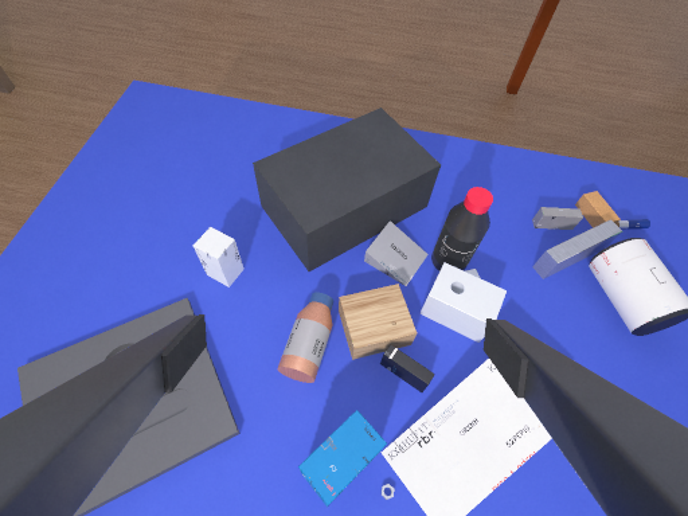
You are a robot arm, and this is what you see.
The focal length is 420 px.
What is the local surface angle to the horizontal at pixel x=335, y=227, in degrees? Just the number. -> 89
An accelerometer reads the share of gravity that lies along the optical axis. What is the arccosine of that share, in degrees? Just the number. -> 32
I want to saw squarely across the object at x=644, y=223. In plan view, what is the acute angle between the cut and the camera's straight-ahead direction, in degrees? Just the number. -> 5
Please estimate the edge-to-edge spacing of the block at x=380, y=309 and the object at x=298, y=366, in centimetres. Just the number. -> 0.6
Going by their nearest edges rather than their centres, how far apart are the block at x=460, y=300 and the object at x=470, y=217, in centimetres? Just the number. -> 2.0
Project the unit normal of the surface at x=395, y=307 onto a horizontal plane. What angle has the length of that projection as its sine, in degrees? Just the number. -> 0
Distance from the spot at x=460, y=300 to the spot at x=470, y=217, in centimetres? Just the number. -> 10.0
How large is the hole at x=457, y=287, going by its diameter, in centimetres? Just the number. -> 1.7
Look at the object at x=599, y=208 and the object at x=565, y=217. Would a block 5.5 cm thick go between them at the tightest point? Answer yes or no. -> no
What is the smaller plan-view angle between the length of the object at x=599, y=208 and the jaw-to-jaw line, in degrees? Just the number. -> 71
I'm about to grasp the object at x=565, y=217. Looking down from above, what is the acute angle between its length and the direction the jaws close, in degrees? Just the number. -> 1
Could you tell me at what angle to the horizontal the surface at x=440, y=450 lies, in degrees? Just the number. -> 20
